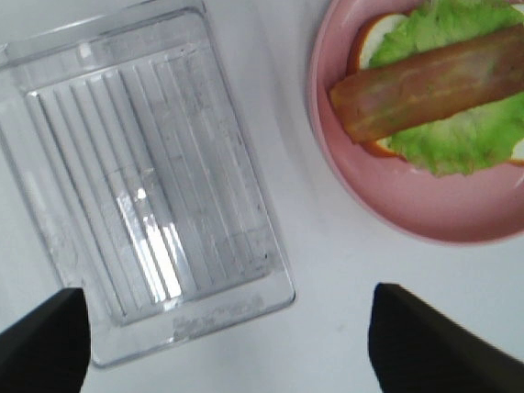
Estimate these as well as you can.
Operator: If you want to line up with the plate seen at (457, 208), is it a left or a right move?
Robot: right
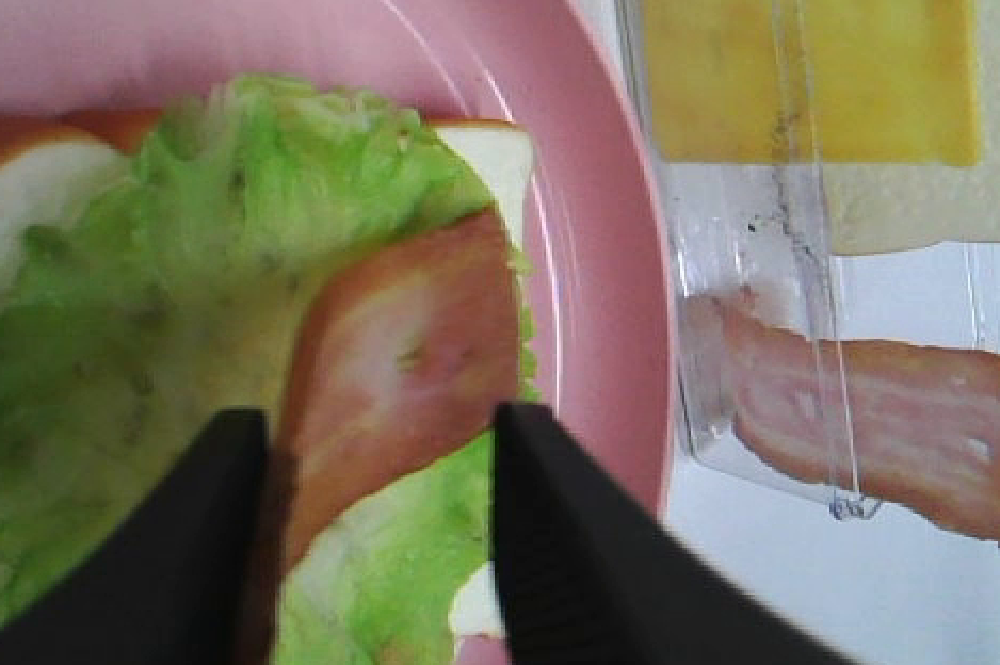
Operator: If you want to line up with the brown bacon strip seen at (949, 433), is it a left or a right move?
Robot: right
